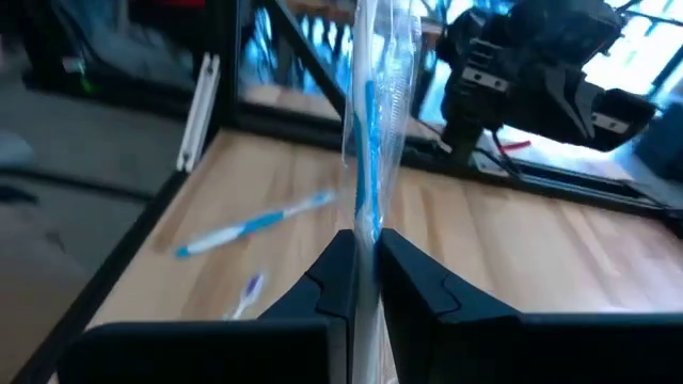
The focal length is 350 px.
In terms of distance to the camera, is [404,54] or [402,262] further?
[404,54]

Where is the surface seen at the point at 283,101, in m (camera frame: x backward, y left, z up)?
(-0.590, 0.096, 0.147)

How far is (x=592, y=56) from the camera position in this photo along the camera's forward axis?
0.299m

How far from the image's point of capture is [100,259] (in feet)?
1.016

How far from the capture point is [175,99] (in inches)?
20.45

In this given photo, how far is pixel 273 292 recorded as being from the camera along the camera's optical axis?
319mm

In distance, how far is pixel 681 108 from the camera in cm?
258.0

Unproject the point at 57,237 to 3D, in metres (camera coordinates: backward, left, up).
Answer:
(-0.318, 0.262, -0.046)

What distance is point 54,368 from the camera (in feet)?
0.785

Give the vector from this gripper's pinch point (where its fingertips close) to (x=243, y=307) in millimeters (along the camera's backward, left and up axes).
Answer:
(-192, 94, -85)

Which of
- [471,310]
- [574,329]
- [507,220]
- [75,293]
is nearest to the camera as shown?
[574,329]

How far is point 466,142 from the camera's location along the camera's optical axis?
1.672 ft

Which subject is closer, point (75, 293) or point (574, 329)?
point (574, 329)

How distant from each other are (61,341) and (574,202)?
0.658 metres

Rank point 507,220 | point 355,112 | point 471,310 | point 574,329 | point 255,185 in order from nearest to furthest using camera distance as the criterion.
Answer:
1. point 574,329
2. point 471,310
3. point 355,112
4. point 255,185
5. point 507,220

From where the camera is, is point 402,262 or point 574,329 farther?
point 402,262

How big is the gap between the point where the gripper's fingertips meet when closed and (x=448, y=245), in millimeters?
333

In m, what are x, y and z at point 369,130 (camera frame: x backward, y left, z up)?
(-0.106, -0.009, 0.017)

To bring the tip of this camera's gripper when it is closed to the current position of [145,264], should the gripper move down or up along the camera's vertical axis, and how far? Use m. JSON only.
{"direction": "down", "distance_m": 0.051}

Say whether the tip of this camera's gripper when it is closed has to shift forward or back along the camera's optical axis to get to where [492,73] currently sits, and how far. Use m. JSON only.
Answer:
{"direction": "forward", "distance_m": 0.211}

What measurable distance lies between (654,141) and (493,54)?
334.6 centimetres

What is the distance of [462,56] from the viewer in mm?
327

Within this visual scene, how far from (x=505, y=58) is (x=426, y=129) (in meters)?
0.277

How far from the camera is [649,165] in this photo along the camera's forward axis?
2.674m

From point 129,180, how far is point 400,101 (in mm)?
384

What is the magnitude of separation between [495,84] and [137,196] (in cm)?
38.5

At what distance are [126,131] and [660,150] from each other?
3489 mm
